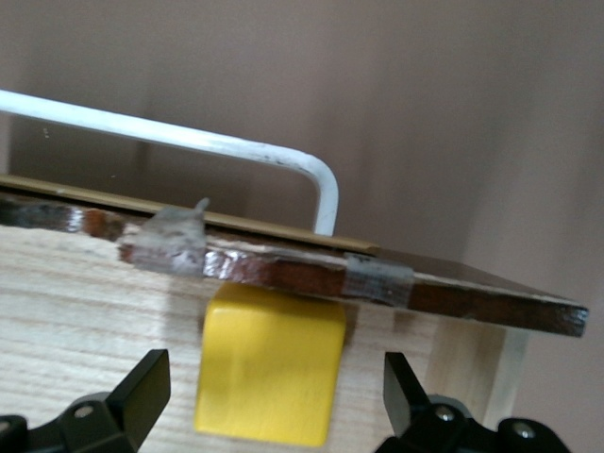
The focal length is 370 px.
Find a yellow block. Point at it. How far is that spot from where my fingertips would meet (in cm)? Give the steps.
Where the fingertips would meet: pixel (280, 360), depth ≈ 16.4 cm
Yellow block: pixel (274, 343), depth ≈ 13.0 cm
Forward = object depth - fingertip depth = 13.0 - 16.4 = -3.4 cm
Right of the fingertips ≈ 0.0 cm
Down from the fingertips ≈ -1.8 cm
Straight-line distance = sqrt(forward^2 + right^2 + down^2) = sqrt((-3.4)^2 + 0.0^2 + (-1.8)^2) = 3.8 cm
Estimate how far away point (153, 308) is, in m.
0.17
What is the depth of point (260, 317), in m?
0.13
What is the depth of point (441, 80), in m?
0.28
